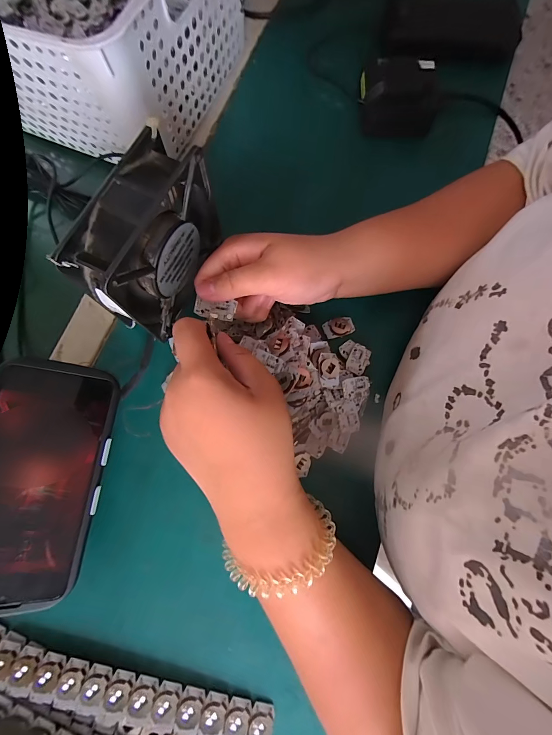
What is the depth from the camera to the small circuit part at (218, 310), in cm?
22.9
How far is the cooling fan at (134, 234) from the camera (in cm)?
25.1
